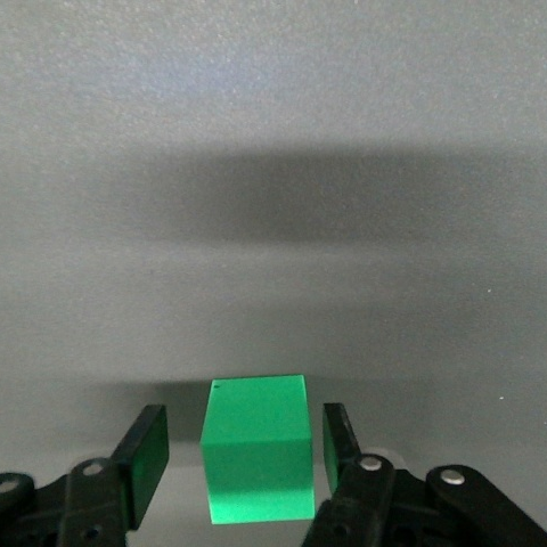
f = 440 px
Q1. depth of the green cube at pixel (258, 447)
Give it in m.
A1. Estimated at 0.132 metres.

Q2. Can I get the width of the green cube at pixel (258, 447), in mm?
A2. It's about 33 millimetres across.

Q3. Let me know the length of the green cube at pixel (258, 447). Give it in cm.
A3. Roughly 4.6 centimetres at its longest.

